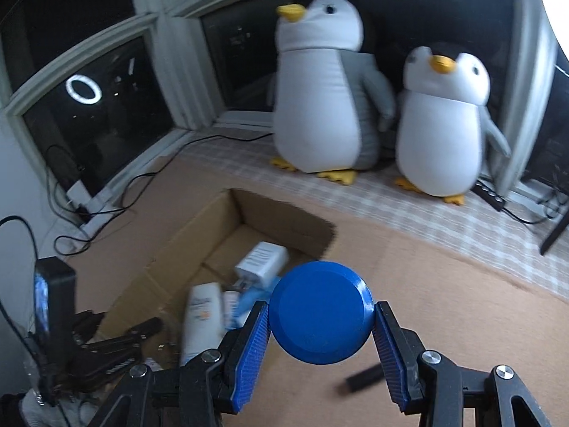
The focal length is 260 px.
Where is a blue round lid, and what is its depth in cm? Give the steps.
Pixel: (320, 307)
Edges: (268, 312), (373, 312)
Size in pixels = 373 - 268 = 105 px
Physical size ≈ 4.7 cm
Depth = focal length * physical size / size in pixels = 260 * 4.7 / 105 = 11.6 cm
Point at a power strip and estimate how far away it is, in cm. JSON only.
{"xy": [481, 190], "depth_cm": 32.7}
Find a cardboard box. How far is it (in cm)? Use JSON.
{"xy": [205, 251], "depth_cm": 30.3}
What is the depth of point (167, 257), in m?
0.258
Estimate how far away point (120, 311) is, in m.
0.216
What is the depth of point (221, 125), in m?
0.586
